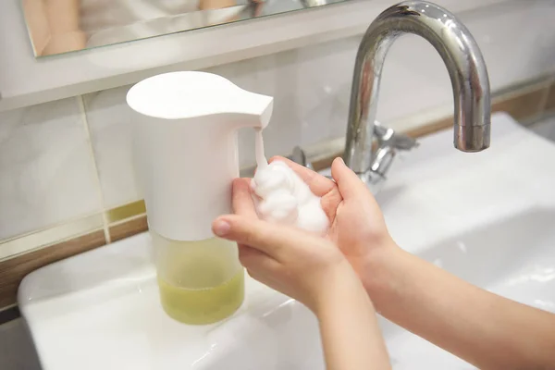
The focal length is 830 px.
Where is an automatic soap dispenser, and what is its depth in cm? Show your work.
Position in the image: (191, 185)
Endpoints: (188, 72), (197, 322)
Apparent size = sqrt((197 - 188)^2 + (322 - 72)^2) = 250 px
Physical size: about 18.5 cm
Distance = focal length * physical size / apparent size = 830 * 18.5 / 250 = 61.4 cm
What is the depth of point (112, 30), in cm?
63.8
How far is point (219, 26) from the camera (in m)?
0.685
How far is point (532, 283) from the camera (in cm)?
85.2
